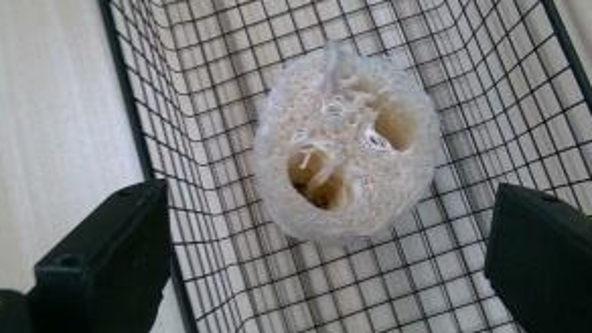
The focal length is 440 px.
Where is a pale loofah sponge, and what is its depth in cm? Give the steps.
Pixel: (347, 155)
Edges: (314, 240), (375, 57)
Apparent span = √((375 − 314)² + (240 − 57)²) = 193 px
Physical span ≈ 6.1 cm
Depth = focal length × physical span ÷ apparent span = 440 × 6.1 ÷ 193 = 13.9 cm
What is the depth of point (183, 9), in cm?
24.1
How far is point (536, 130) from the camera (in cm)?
21.7
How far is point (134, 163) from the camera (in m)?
0.231
